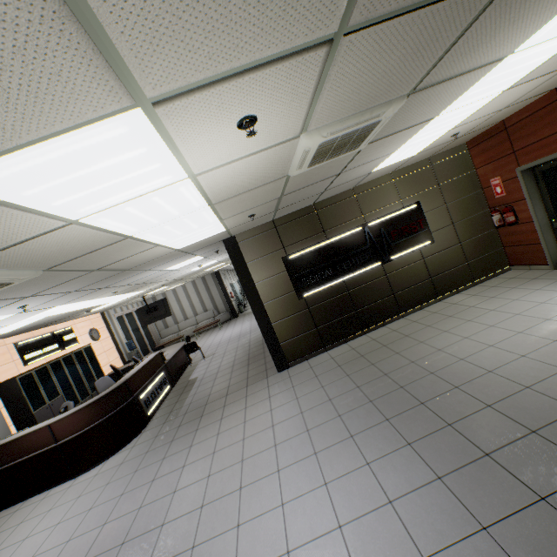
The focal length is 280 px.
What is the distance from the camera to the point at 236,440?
4430 mm

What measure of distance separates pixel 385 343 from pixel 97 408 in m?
6.04

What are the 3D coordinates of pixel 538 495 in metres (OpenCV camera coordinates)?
(1.97, 1.64, 2.11)

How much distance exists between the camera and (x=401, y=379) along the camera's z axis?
4242mm

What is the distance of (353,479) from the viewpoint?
2.89 metres

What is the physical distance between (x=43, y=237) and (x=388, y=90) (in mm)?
2991

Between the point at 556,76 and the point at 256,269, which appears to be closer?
the point at 556,76

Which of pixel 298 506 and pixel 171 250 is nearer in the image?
pixel 298 506

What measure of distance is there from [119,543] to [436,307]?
269 inches

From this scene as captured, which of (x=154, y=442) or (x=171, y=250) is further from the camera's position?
(x=154, y=442)

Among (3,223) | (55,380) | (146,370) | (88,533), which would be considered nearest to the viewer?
(3,223)

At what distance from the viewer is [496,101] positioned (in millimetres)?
3928

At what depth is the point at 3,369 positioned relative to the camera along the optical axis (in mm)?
7449

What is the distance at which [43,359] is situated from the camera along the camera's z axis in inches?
346

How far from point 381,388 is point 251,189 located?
3.44 m

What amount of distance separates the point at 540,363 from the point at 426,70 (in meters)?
3.60

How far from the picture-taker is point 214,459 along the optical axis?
419 centimetres

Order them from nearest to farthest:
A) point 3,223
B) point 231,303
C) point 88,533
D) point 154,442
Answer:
point 3,223, point 88,533, point 154,442, point 231,303

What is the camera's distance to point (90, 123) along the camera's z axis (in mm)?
1283

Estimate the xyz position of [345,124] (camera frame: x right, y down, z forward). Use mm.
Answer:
(586, -1334, 2418)

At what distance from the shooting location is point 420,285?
6.68 metres

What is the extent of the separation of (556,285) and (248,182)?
5.99 meters

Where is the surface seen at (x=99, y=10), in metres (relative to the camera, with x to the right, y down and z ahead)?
(-0.54, -0.81, 0.84)
